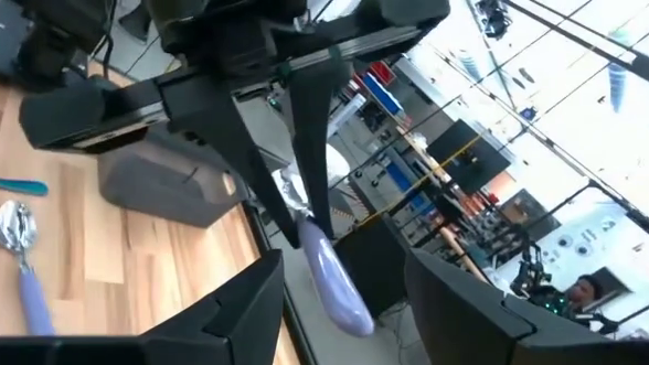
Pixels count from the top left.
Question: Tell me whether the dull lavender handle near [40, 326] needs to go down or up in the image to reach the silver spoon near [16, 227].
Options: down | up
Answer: up

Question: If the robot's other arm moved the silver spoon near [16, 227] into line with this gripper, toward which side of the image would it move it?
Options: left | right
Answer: right

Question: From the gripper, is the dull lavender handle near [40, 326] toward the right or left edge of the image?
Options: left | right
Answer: left

